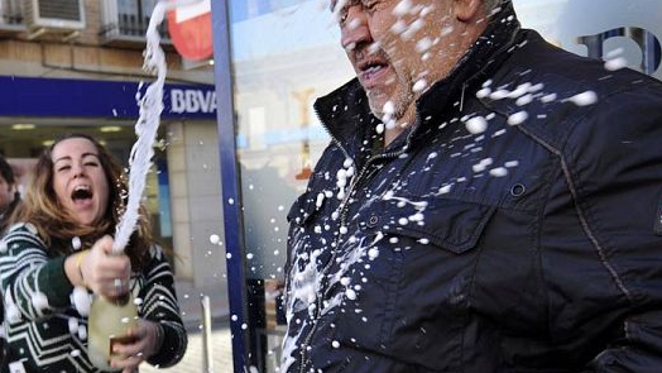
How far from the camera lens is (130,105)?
42.9 feet

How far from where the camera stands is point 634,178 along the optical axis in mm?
1194

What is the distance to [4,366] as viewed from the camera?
2517 mm

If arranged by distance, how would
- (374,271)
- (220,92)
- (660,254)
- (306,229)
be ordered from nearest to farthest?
(660,254), (374,271), (306,229), (220,92)

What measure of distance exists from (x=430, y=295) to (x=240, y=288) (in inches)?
82.0

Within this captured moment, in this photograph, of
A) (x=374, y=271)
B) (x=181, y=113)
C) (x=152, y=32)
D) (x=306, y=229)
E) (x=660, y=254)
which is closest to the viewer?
(x=660, y=254)

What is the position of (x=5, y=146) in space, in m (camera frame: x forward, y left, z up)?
(11.77, 5.42, 0.68)

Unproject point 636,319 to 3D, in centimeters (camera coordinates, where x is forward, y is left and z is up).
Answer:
(117, -46, -20)

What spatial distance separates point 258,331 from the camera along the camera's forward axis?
10.7 ft

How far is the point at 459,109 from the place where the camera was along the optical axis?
145 centimetres

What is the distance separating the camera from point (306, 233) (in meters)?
1.78

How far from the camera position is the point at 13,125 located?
36.9ft

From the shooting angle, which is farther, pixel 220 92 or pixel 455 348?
pixel 220 92

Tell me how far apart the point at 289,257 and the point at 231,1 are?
1763 millimetres

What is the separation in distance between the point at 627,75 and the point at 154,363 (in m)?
1.87

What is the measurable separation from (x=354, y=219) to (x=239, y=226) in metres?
1.81

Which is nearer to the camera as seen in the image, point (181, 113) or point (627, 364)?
point (627, 364)

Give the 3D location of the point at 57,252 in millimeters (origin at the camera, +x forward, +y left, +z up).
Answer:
(2535, 980, -235)

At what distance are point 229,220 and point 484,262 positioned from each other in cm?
218

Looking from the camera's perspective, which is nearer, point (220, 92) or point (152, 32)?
point (152, 32)

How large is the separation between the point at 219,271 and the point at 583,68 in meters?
10.0

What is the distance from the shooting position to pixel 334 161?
1846 mm

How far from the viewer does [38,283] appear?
7.40 feet
